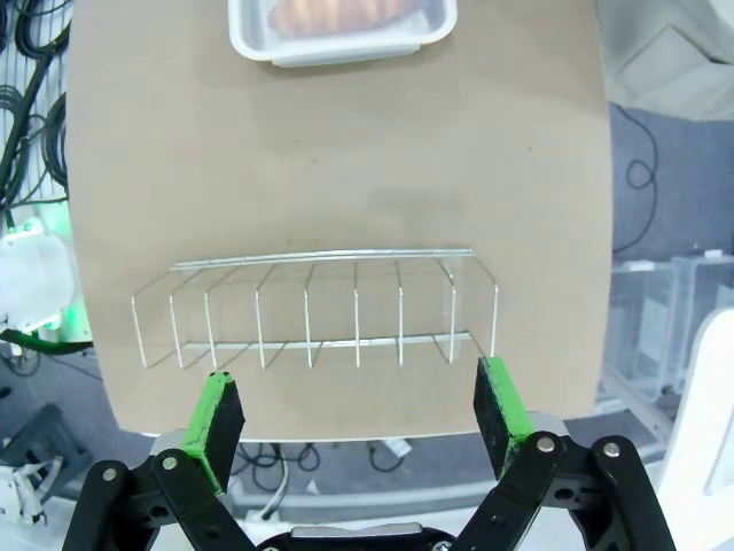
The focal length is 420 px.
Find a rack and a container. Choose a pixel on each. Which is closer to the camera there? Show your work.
Rack: at (310, 304), depth ≈ 41.1 cm
Container: at (283, 40), depth ≈ 34.4 cm
Comparison: 34.4 < 41.1
Closer to the camera: container
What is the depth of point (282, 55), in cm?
30.6
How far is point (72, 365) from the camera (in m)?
1.404
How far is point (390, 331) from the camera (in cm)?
41.7
